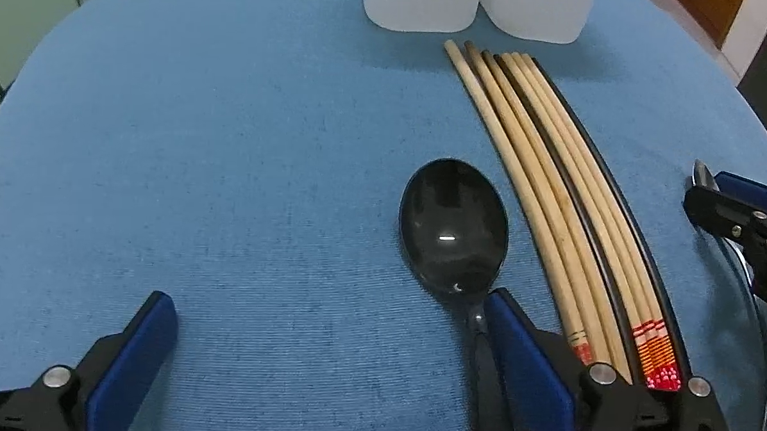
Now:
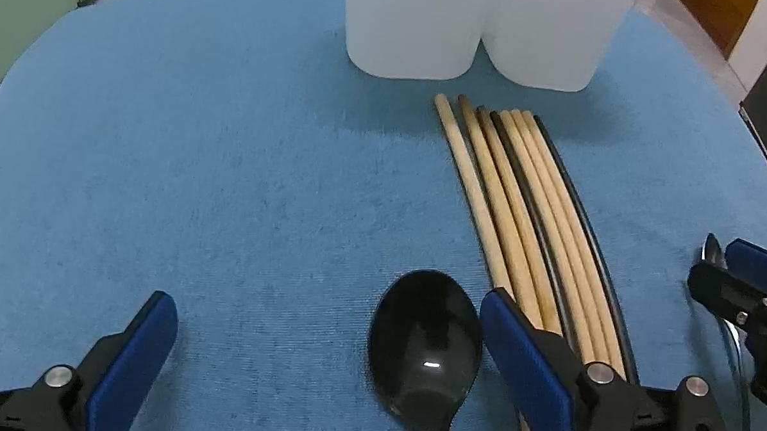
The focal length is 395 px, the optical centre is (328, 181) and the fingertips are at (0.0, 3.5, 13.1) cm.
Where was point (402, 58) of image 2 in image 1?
[414, 12]
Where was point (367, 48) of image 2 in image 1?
[385, 3]
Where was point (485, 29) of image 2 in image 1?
out of view
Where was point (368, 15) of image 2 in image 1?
out of view
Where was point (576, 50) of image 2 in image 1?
[566, 4]
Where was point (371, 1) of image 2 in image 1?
out of view
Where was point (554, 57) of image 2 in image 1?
[545, 10]
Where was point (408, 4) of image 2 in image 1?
out of view
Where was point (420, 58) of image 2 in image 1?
[430, 12]
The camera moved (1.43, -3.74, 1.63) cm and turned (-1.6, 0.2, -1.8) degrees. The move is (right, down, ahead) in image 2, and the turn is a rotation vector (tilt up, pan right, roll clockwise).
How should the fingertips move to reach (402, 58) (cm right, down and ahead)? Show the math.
In image 1: (414, 12)
Lens distortion: too large to triangulate
Depth by eye ≈ 17.4 cm
Right of the camera ≈ 3.4 cm
Down from the camera ≈ -5.7 cm
From the fingertips = (right, down, depth) − fingertips = (3.4, -5.7, 17.4) − (0.0, 3.5, 13.1) = (3.4, -9.2, 4.3) cm
Between the fingers? no
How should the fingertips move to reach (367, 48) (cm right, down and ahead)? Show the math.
In image 1: (385, 3)
Lens distortion: too large to triangulate
Depth by eye ≈ 17.5 cm
Right of the camera ≈ 1.8 cm
Down from the camera ≈ -6.2 cm
From the fingertips = (right, down, depth) − fingertips = (1.8, -6.2, 17.5) − (0.0, 3.5, 13.1) = (1.8, -9.7, 4.4) cm
Between the fingers? no
